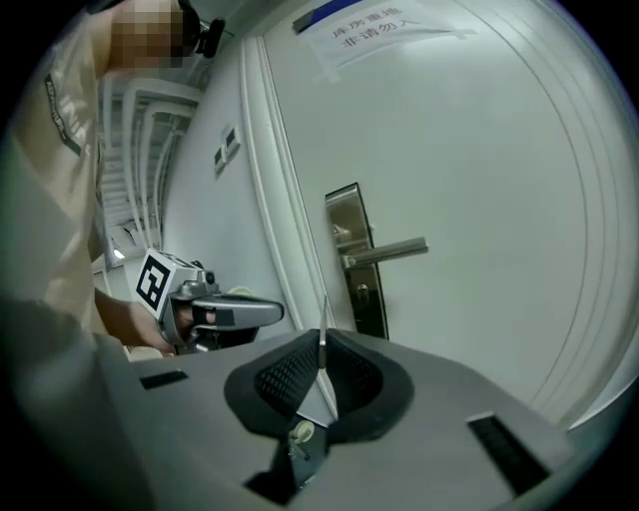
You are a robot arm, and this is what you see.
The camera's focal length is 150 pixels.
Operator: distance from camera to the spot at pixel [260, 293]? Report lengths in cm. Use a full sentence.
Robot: The camera is separated from the spot at pixel [260, 293] by 50.1 centimeters.
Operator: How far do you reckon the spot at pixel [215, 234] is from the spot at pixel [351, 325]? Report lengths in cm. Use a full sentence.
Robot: Going straight from the spot at pixel [215, 234] to the spot at pixel [351, 325] covers 68.6 centimeters.
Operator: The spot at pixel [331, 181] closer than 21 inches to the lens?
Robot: yep
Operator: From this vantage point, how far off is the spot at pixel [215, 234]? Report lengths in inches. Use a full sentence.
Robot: The spot at pixel [215, 234] is at a depth of 24.1 inches.
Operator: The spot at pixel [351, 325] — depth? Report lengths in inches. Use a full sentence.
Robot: The z-distance from the camera to the spot at pixel [351, 325] is 13.0 inches.
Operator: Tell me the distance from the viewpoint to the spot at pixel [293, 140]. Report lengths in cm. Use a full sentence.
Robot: Looking through the camera, the spot at pixel [293, 140] is about 30.4 centimeters away.
